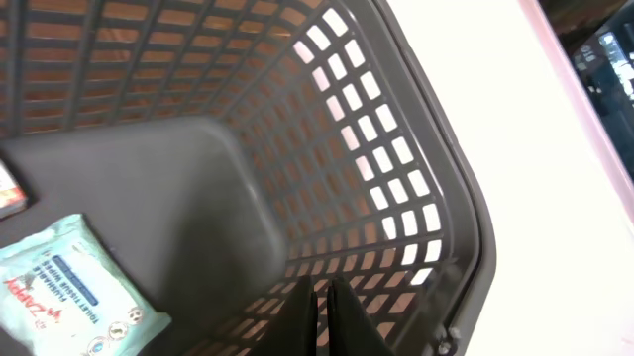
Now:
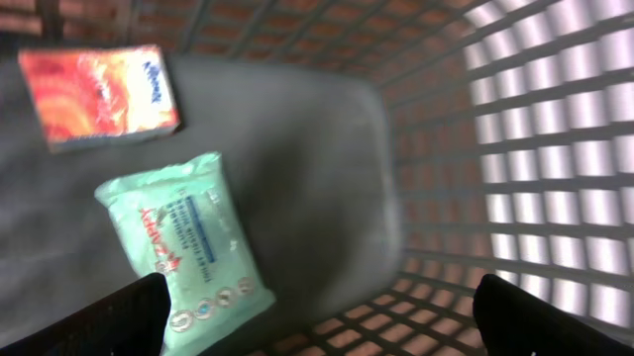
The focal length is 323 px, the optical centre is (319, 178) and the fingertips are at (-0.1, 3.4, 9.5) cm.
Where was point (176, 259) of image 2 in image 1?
[56, 312]
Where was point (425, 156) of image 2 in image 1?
[284, 157]
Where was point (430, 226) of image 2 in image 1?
[309, 211]
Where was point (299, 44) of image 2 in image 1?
[126, 104]
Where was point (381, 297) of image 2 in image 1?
[274, 286]
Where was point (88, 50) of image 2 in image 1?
out of view
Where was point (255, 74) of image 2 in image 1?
[97, 138]
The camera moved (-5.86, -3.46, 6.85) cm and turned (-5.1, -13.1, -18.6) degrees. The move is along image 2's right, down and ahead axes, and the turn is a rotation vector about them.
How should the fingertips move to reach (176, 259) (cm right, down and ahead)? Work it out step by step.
Match in image 1: (56, 312)
Lens distortion: small
With the camera's turn undone = (56, 312) rotated by (5.1, 13.1, 18.6) degrees = (145, 199)
Disparity in y = 199 - 259 = -60 px
Pixels from centre = 199 - 178 = 21 px
Depth = (focal length · move down - pixels from centre · move ahead) / disparity = (323 · (-3.46) - 21 · 6.85) / (-60) = (-1117.58 - 143.85) / (-60) = -1261.43 / (-60) = 21.0 cm
Right of the camera = (x - centre x) · depth / focal length = (176 - 319) · 21.0 / 323 = -9.3 cm
Down from the camera = (y - centre y) · depth / focal length = (259 - 178) · 21.0 / 323 = 5.3 cm
Offset = (right, down, depth) - fingertips = (-9.3, 5.3, 21.0) - (-0.1, 3.4, 9.5) = (-9.2, 1.9, 11.5) cm
Would closing now pinch that exact spot? no
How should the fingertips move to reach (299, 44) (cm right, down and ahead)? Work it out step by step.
Match in image 1: (126, 104)
Lens distortion: small
With the camera's turn undone = (126, 104) rotated by (5.1, 13.1, 18.6) degrees = (245, 38)
Disparity in x = 245 - 299 = -54 px
Pixels from centre = 245 - 319 = -74 px
Depth = (focal length · move right - pixels from centre · move ahead) / disparity = (323 · (-5.86) - (-74) · 6.85) / (-54) = (-1892.78 - (-506.9)) / (-54) = -1385.88 / (-54) = 25.7 cm
Right of the camera = (x - centre x) · depth / focal length = (299 - 319) · 25.7 / 323 = -1.6 cm
Down from the camera = (y - centre y) · depth / focal length = (44 - 178) · 25.7 / 323 = -10.7 cm
Offset = (right, down, depth) - fingertips = (-1.6, -10.7, 25.7) - (-0.1, 3.4, 9.5) = (-1.5, -14.1, 16.2) cm
Would closing now pinch that exact spot? no
